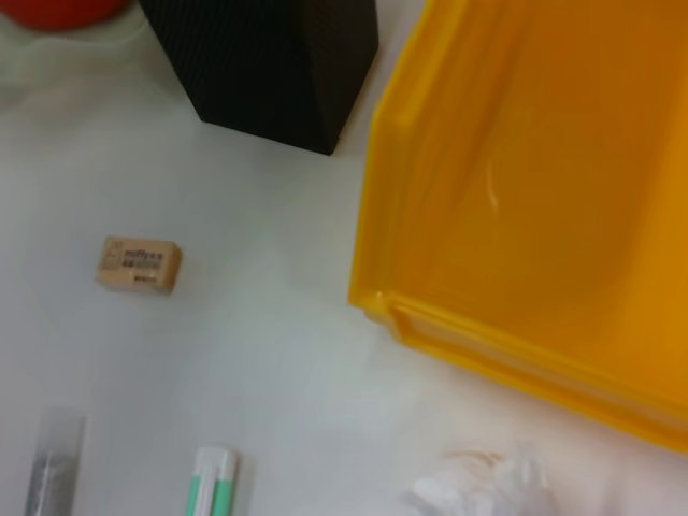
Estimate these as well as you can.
The eraser width? Give it in centimetres.
Answer: 2.3
Tell me the actual length of the eraser. Give it in centimetres.
Answer: 3.3
Which is the far one, the paper ball or the eraser?
Answer: eraser
